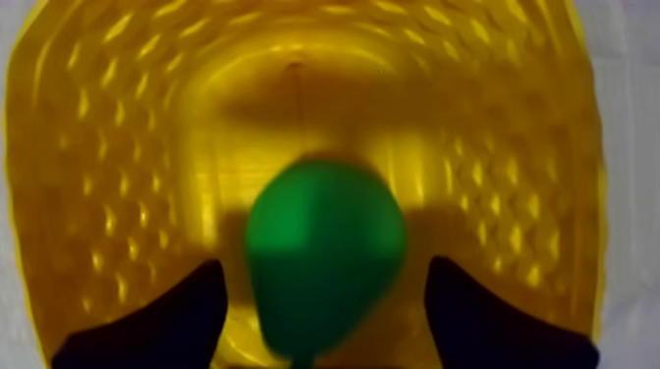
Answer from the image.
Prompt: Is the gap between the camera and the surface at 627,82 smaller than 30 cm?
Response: yes

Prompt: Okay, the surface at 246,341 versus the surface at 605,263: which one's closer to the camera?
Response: surface at 246,341

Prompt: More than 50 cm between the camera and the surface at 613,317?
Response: no

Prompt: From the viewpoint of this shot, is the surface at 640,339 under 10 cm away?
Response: no

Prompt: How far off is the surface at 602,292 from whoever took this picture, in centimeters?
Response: 20.4

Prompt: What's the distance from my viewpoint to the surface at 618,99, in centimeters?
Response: 20.1

